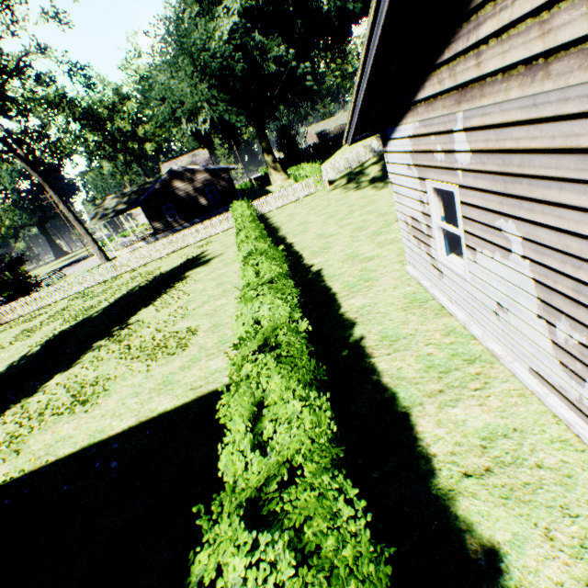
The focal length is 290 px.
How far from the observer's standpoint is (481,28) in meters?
2.83

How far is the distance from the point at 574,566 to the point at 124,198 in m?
39.9

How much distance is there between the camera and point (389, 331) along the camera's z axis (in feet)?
20.4

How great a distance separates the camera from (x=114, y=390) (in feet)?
26.9

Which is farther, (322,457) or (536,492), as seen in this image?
(536,492)

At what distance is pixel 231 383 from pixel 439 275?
504 cm

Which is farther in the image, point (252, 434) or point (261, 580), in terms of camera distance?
point (252, 434)

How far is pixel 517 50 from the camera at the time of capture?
8.31ft

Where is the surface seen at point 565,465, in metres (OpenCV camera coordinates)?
(2.96, 1.87, 3.21)

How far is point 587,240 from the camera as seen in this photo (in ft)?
8.21

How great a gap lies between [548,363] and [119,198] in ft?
130

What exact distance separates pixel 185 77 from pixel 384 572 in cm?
4048

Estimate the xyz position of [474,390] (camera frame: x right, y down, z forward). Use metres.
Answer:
(2.67, 1.42, 4.36)

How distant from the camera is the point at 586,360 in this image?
2.97 m

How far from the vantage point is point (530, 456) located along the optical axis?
3396mm

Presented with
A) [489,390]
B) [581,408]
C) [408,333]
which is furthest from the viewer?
[408,333]

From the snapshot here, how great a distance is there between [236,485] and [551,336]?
371 cm

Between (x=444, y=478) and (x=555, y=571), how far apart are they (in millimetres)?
1081

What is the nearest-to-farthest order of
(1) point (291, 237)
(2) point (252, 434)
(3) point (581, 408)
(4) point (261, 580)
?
(4) point (261, 580) → (2) point (252, 434) → (3) point (581, 408) → (1) point (291, 237)

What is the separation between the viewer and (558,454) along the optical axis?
332cm

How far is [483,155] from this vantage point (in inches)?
135

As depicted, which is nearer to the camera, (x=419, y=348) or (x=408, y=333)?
(x=419, y=348)

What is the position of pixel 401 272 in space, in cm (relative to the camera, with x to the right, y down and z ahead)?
(300, -60, 816)
